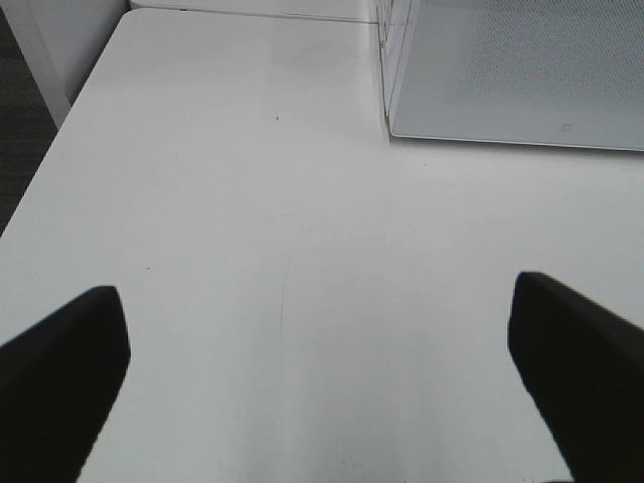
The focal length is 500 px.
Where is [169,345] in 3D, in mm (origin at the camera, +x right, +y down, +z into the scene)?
(-113, 95, 374)

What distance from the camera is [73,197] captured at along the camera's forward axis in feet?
1.516

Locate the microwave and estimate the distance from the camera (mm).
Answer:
(513, 70), 464 mm

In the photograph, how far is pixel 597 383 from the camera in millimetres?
91

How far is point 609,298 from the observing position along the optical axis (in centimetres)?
42.7

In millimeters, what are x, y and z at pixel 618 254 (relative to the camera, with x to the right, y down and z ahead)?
(272, 32, 458)

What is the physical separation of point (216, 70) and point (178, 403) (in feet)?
1.329

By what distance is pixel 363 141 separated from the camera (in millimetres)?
540

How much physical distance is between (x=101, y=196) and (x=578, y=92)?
463mm

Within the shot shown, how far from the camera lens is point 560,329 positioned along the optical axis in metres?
0.102

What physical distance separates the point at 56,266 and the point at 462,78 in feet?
1.293

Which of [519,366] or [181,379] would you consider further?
[181,379]

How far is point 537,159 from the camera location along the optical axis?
537 mm

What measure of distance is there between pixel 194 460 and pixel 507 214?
0.345m

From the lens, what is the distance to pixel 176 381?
1.169 feet

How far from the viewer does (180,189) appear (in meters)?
0.477

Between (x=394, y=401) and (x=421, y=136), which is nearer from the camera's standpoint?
(x=394, y=401)

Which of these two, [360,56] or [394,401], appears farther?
[360,56]
